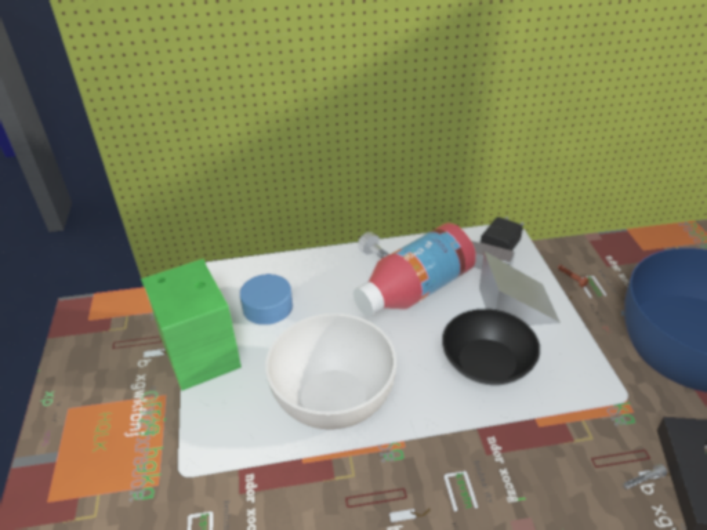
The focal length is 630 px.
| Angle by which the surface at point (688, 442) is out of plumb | 90 degrees |
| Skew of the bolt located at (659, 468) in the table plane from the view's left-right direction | 22 degrees |
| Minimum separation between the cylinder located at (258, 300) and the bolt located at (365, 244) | 9.5 centimeters |
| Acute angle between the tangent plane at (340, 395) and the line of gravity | 90 degrees |
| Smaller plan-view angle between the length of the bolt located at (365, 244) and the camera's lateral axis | 51 degrees |
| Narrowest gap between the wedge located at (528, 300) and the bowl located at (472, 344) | 0.4 centimeters |
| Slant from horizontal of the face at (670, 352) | 86 degrees |
